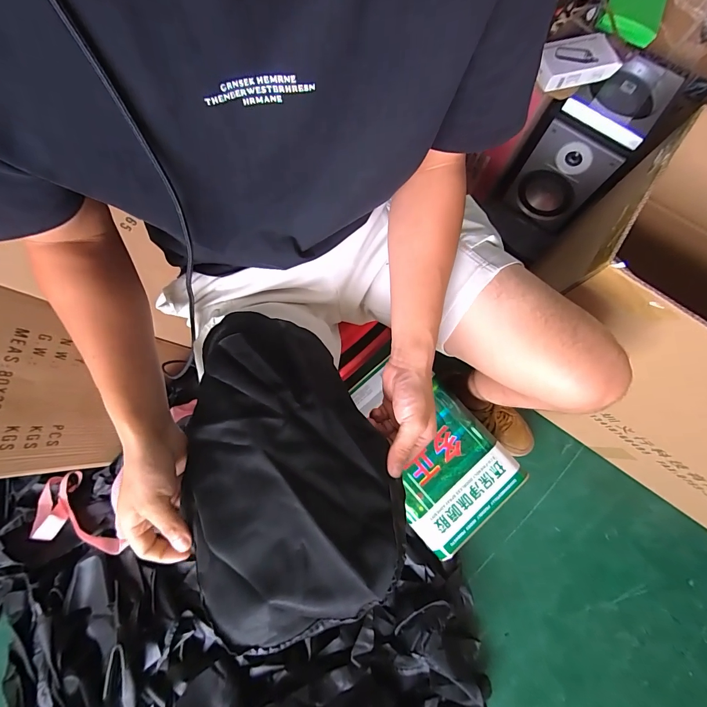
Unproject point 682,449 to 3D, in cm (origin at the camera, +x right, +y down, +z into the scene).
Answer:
(56.4, 16.4, 58.7)

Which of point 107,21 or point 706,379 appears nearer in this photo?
point 107,21

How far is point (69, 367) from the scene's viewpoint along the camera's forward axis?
617 mm

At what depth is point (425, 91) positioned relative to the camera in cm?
26.3

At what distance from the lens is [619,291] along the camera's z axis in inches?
17.19

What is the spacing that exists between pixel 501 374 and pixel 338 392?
0.210 m

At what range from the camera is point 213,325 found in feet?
1.412

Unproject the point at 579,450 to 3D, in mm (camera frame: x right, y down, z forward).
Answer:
(565, 244, 860)

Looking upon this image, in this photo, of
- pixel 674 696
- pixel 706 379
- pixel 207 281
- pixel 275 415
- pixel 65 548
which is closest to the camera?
pixel 275 415

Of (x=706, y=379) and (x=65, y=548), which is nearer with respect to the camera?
(x=706, y=379)

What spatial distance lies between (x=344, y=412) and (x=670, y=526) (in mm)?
930

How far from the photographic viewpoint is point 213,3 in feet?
0.609

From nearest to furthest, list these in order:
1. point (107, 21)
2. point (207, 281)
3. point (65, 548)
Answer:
point (107, 21), point (207, 281), point (65, 548)

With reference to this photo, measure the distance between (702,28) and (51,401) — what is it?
1354 millimetres

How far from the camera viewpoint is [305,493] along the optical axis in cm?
33.4

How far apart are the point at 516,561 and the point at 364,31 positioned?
3.247 feet

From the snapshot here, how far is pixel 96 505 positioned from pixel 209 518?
0.564 metres

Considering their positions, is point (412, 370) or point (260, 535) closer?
point (260, 535)

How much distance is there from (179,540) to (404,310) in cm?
34.6

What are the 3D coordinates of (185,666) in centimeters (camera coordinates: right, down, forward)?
(-30.1, 56.0, 61.4)

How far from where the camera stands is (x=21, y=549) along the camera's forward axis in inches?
25.95

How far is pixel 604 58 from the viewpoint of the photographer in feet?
1.817

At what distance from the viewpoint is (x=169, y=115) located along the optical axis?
0.234 m
